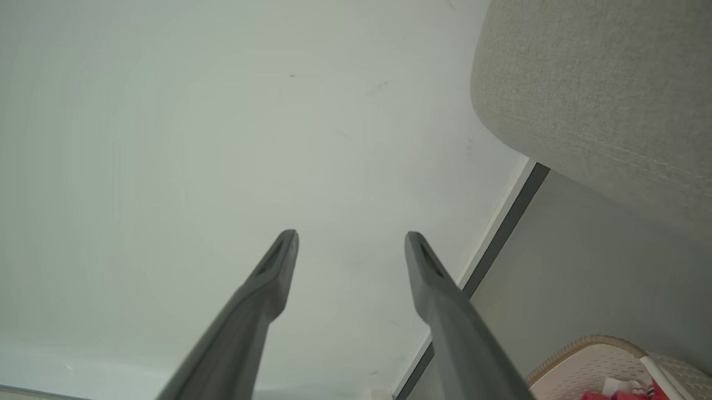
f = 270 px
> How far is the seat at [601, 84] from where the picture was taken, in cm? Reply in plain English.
17.8 centimeters or so.
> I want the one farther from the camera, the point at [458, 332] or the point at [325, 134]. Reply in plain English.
The point at [325, 134], by depth.
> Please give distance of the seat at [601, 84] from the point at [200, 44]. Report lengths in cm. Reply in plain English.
About 57.4 centimeters.
